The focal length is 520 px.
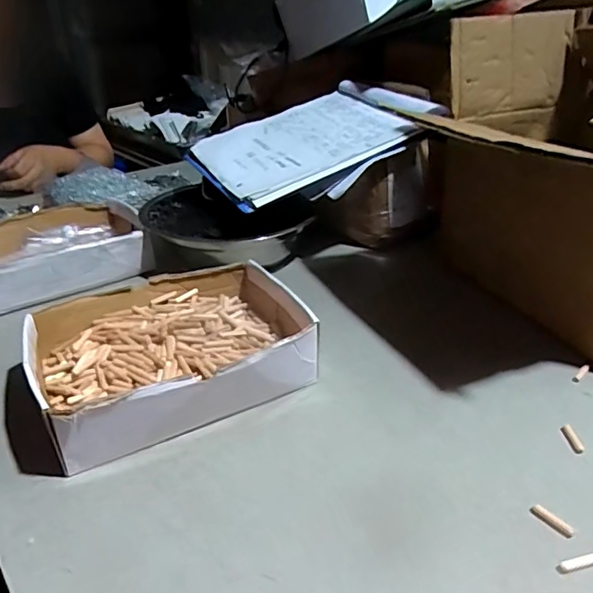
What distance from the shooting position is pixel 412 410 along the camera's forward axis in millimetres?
473

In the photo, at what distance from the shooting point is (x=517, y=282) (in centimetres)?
63.8

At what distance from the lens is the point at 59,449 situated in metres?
0.402

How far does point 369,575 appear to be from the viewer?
1.121ft

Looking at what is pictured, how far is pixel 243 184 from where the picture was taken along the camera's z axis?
0.680 meters

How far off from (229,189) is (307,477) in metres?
0.411

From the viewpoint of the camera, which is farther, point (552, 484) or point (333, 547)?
point (552, 484)

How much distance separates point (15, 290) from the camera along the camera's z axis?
0.629m

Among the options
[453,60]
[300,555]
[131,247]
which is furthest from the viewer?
[131,247]

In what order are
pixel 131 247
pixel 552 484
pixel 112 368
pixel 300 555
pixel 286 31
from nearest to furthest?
pixel 300 555 < pixel 552 484 < pixel 112 368 < pixel 131 247 < pixel 286 31

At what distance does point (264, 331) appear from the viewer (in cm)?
56.5

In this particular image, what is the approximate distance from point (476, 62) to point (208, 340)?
0.470 metres

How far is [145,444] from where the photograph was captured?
0.438 metres

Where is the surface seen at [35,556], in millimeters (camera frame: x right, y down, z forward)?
(-177, 177, 354)

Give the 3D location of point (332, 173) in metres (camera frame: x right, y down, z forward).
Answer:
(0.047, -0.160, 0.675)

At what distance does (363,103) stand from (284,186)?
25.9cm

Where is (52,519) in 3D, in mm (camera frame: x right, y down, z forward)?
(-177, 163, 380)

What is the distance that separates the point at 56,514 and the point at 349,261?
49.8 cm

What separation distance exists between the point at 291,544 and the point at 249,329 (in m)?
0.247

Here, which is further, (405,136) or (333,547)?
(405,136)

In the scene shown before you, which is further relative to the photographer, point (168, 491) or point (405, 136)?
point (405, 136)

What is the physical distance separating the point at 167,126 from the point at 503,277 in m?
1.166

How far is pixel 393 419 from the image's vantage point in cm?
46.1
